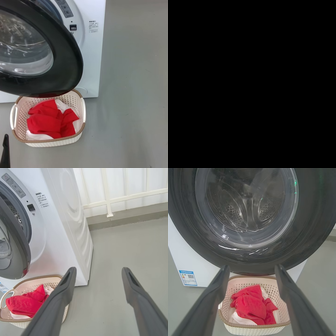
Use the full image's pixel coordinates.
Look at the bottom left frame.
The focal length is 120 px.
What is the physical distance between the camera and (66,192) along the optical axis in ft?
1.654

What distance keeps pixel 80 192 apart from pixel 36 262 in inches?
36.28

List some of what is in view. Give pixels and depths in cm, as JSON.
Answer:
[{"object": "white railing", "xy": [156, 191], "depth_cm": 101.9}]

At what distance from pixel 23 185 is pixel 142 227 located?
92.6 centimetres

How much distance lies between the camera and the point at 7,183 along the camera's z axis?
0.390m

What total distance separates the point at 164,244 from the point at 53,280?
0.734 m

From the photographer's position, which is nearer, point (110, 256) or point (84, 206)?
point (110, 256)

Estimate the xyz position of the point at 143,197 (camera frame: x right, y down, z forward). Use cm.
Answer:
(63.5, -58.4, 116.3)

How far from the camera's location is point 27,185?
0.371 metres

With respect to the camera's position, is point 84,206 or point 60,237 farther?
point 84,206

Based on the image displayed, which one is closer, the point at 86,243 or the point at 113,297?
the point at 113,297

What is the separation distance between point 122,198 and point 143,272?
0.835 m

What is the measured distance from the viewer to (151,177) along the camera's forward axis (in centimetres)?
99.3

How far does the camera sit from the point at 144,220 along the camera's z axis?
42.47 inches

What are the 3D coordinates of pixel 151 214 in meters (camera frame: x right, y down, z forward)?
(0.641, -0.359, 1.036)

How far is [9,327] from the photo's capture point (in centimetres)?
59.0

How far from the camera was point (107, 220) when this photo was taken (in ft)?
3.820

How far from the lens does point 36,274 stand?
2.042ft
